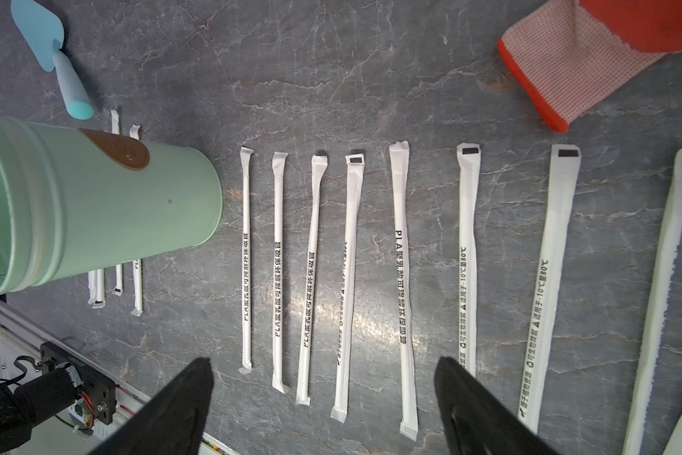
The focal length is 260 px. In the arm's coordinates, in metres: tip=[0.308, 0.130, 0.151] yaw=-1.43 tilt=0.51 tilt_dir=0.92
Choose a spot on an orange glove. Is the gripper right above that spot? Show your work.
Orange glove: at (579, 47)
Where the gripper would land: (381, 273)
Gap right in the image ≈ 0.115 m
Gap up in the image ≈ 0.145 m
Image right, in the arm's axes = (cos(yaw), sin(yaw)) = (cos(-1.43), sin(-1.43)) = (0.140, -0.990)
Image up, in the arm's axes = (-sin(yaw), cos(yaw)) = (0.990, 0.140)
Move = gap right × image right + gap up × image up = 0.115 × (0.140, -0.990) + 0.145 × (0.990, 0.140) = (0.160, -0.094) m
Goal = tip + move = (0.308, 0.130) + (0.160, -0.094) = (0.468, 0.036) m
Length of the move = √(0.160² + (-0.094)²) = 0.186 m
Lined up (within 0.02 m)? 0.186 ≥ 0.02, so no
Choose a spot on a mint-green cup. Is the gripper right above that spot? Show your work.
Mint-green cup: at (51, 212)
Where the gripper would land: (381, 273)
Gap right in the image ≈ -0.175 m
Gap up in the image ≈ 0.051 m
Image right, in the arm's axes = (cos(yaw), sin(yaw)) = (cos(-1.43), sin(-1.43)) = (0.140, -0.990)
Image up, in the arm's axes = (-sin(yaw), cos(yaw)) = (0.990, 0.140)
Move = gap right × image right + gap up × image up = -0.175 × (0.140, -0.990) + 0.051 × (0.990, 0.140) = (0.026, 0.180) m
Goal = tip + move = (0.308, 0.130) + (0.026, 0.180) = (0.334, 0.310) m
Length of the move = √(0.026² + 0.180²) = 0.182 m
Lined up (within 0.02 m)? 0.182 ≥ 0.02, so no
